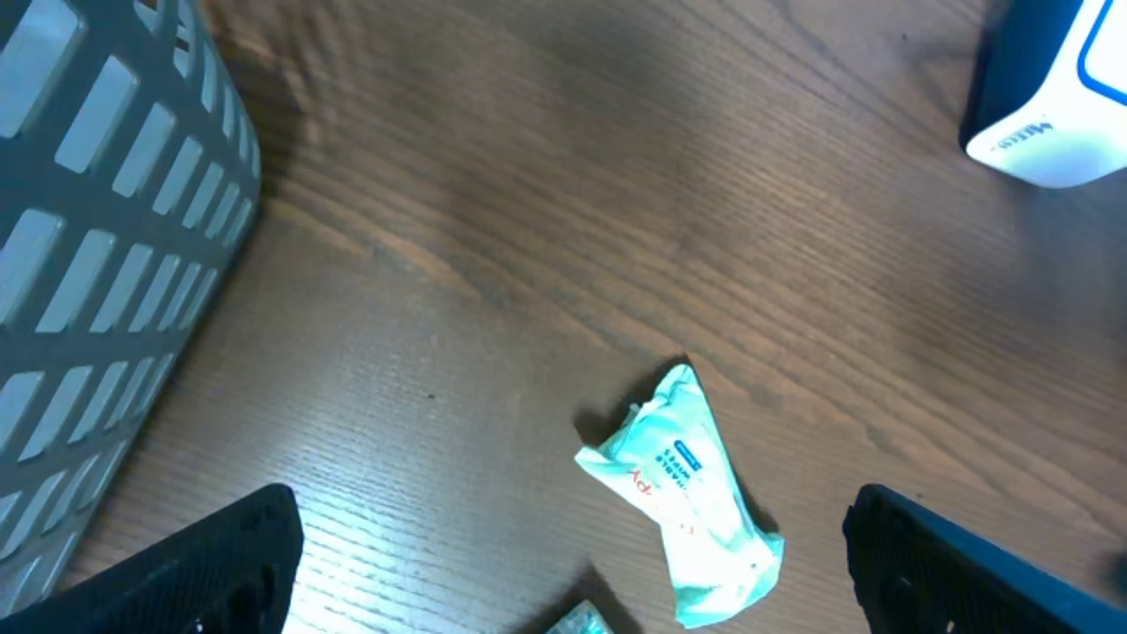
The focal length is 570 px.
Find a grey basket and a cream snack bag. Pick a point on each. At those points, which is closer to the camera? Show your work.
Grey basket: at (131, 173), depth ≈ 13.6 cm
Cream snack bag: at (662, 465), depth ≈ 27.6 cm
Depths: 13.6 < 27.6
Closer: grey basket
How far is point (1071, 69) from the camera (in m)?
0.311
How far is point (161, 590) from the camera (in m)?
0.067
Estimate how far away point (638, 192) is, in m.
0.321
